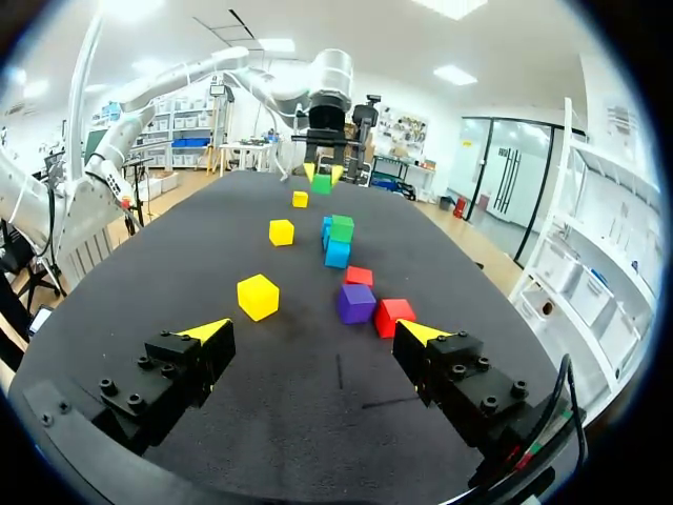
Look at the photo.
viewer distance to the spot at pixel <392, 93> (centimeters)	376.1
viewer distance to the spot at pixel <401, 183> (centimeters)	437.2
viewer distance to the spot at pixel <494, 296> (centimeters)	30.5
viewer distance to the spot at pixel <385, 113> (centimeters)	400.7
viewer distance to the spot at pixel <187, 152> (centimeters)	393.4
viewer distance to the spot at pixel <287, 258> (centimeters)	31.6
